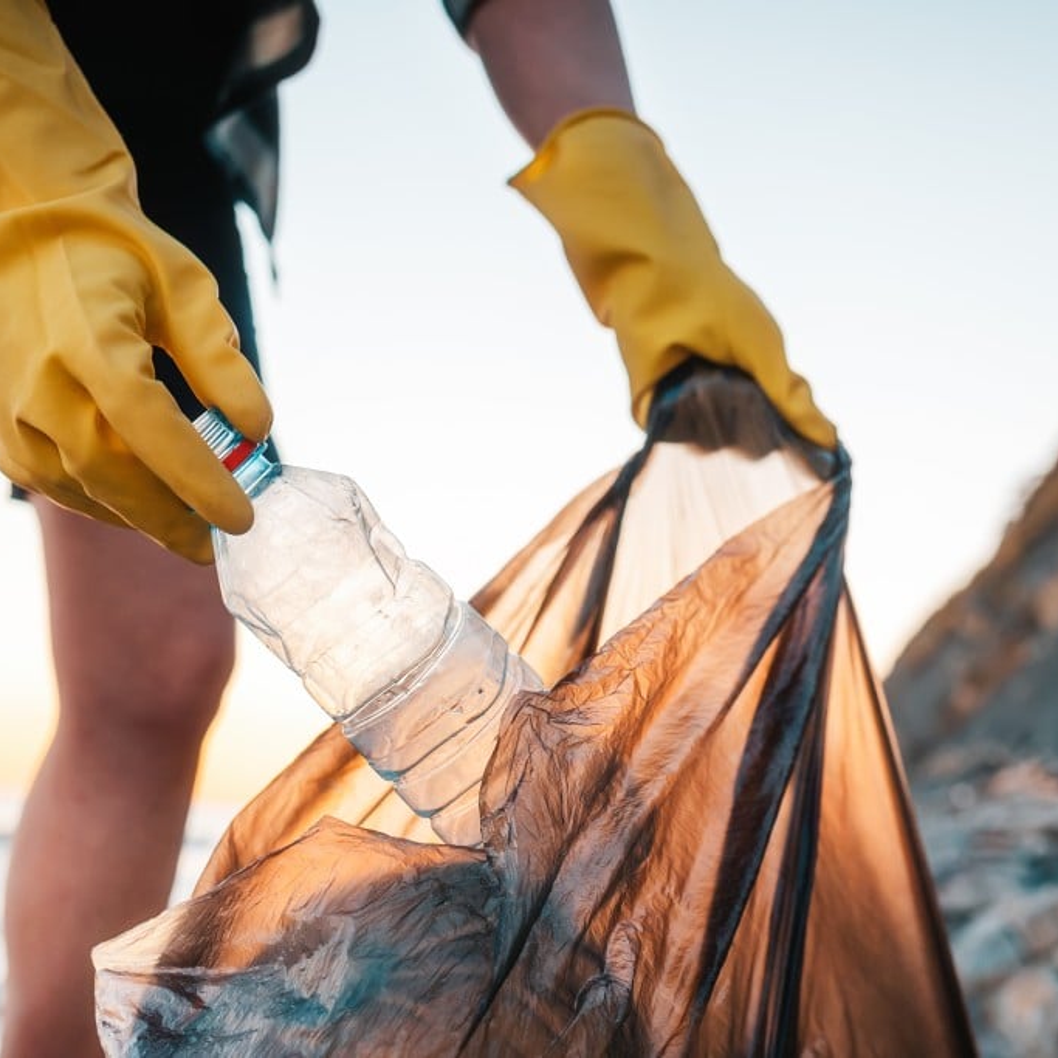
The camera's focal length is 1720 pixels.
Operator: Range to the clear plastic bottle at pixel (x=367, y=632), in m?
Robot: 0.730
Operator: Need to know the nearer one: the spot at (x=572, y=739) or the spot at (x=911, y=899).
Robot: spot at (x=572, y=739)
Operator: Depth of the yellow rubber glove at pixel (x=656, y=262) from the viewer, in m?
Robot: 0.750
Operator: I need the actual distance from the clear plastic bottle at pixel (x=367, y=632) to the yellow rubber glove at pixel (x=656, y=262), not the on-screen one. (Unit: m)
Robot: 0.202
